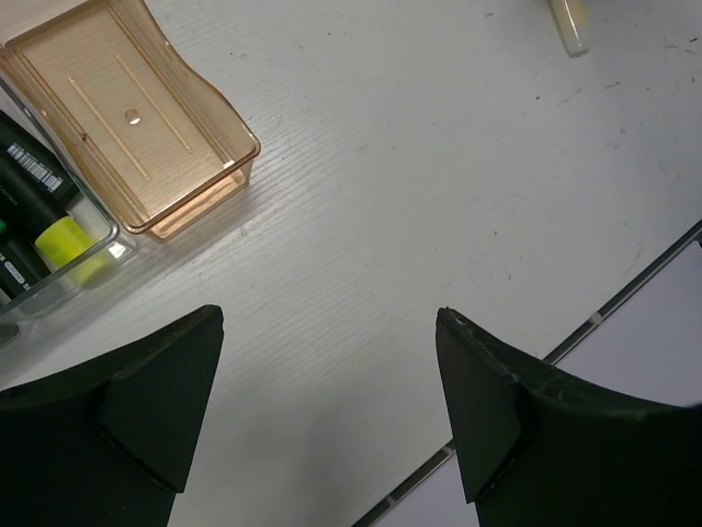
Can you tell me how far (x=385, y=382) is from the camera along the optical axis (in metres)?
0.299

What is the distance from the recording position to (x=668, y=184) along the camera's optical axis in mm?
373

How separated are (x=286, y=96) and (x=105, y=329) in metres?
0.193

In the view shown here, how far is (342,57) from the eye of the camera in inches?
12.24

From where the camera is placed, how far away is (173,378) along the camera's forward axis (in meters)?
0.109

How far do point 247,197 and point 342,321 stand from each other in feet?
0.345

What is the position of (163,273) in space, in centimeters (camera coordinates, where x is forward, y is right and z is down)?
(27.1, -11.3, 0.4)

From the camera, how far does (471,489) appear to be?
0.355 ft

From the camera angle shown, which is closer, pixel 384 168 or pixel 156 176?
pixel 156 176

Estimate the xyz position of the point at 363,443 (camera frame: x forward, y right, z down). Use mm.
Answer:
(292, 14, 119)

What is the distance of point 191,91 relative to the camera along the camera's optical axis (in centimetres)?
25.7

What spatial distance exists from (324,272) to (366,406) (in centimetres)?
9.6

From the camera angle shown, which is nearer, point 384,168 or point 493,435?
point 493,435

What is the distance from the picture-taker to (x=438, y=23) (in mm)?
332

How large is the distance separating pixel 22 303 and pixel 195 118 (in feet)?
0.500

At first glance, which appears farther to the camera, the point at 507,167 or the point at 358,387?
the point at 507,167

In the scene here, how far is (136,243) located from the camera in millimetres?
268

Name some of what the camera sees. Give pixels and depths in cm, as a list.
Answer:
- yellow cap [64, 236]: 23.8 cm
- amber bin [236, 115]: 22.5 cm
